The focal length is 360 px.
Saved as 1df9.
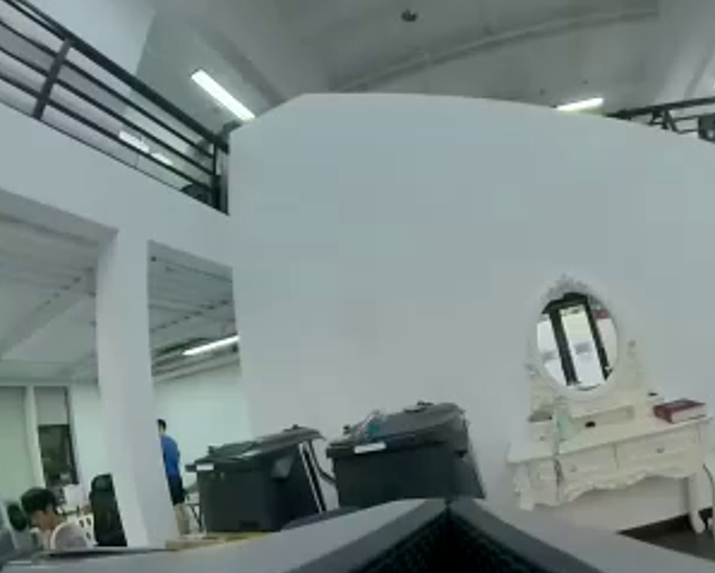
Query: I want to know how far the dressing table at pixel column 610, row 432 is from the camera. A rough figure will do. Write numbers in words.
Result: One hundred thirty-three centimetres
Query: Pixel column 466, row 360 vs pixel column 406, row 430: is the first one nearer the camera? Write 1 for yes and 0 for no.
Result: 0
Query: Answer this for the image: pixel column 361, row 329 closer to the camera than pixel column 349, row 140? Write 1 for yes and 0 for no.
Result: 1
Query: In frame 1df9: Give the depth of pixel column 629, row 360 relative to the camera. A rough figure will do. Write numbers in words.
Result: One hundred fifty-six centimetres
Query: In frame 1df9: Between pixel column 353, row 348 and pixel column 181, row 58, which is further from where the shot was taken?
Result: Pixel column 181, row 58
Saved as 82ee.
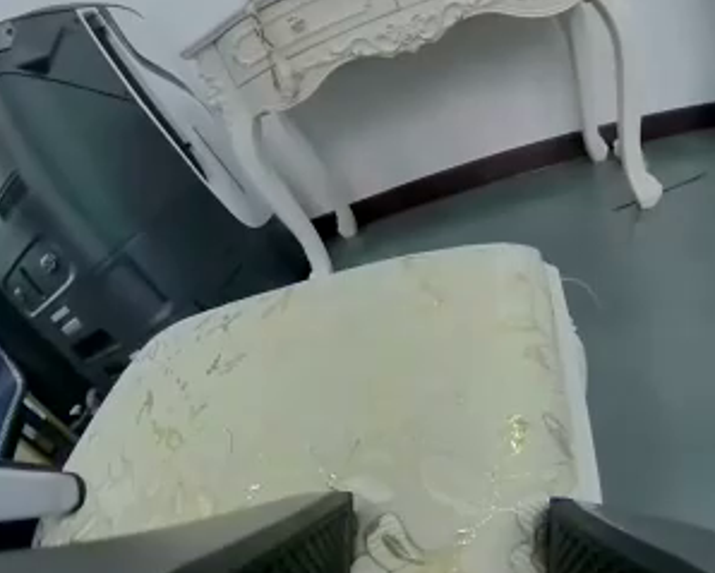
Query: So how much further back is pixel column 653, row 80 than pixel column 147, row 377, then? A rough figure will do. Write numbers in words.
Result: Sixty-seven centimetres
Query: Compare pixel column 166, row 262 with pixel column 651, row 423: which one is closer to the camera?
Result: Pixel column 651, row 423
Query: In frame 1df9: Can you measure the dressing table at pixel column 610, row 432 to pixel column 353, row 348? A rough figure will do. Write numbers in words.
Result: One hundred fifty-five centimetres
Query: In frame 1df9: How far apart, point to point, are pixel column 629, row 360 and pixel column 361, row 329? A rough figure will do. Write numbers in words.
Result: One hundred sixty-one centimetres
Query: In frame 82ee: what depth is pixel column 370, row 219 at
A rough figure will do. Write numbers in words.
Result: One hundred forty-two centimetres
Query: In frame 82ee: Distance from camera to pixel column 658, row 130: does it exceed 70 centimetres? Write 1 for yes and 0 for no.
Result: 1
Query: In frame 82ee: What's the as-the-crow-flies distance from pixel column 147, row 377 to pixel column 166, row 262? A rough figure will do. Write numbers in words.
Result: Sixty-seven centimetres
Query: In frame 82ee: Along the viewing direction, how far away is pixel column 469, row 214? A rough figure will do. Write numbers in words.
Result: One hundred thirteen centimetres
